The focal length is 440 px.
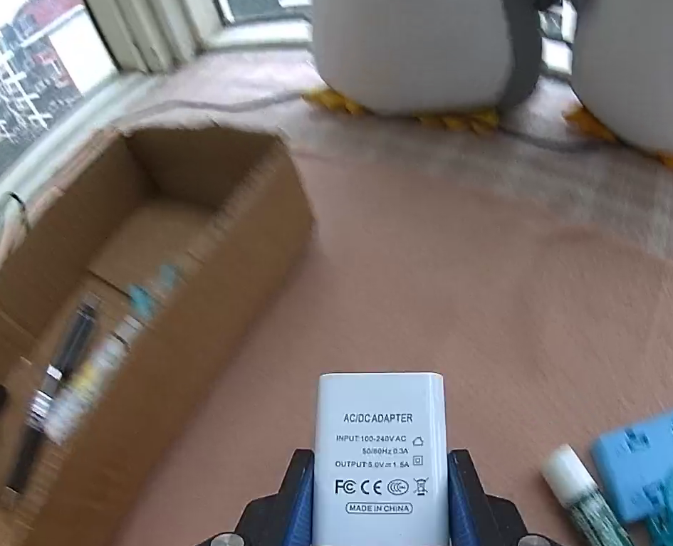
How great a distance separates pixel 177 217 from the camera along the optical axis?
28.9 centimetres

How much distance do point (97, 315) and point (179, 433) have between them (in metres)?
0.11

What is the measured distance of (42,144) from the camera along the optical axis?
18.00 inches

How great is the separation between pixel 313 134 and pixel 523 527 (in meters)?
0.30

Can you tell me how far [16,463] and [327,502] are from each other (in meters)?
0.21

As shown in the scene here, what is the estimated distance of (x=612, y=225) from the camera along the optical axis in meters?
0.21

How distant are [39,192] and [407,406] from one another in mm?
499

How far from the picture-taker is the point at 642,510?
117 millimetres

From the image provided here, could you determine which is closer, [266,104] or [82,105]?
[266,104]

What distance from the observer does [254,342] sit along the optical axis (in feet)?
0.71

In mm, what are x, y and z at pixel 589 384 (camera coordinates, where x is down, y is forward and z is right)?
(45, 163, 109)

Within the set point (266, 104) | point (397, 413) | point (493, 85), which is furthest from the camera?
point (266, 104)

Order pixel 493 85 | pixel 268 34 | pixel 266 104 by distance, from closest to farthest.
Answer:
pixel 493 85, pixel 266 104, pixel 268 34

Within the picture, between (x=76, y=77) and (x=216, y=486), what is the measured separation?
22.32 inches

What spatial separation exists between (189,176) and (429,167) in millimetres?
156

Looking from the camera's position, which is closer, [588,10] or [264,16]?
[588,10]

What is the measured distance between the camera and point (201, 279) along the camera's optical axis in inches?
6.75

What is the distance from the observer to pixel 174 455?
18.7 cm

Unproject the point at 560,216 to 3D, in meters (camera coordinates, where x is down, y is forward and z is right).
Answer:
(-0.037, 0.226, 0.126)

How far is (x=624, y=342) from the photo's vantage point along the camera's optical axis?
0.557 ft

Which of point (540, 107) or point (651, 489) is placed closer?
point (651, 489)

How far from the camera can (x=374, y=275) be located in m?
0.23

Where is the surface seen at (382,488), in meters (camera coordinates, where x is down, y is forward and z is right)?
(0.052, 0.097, 0.011)
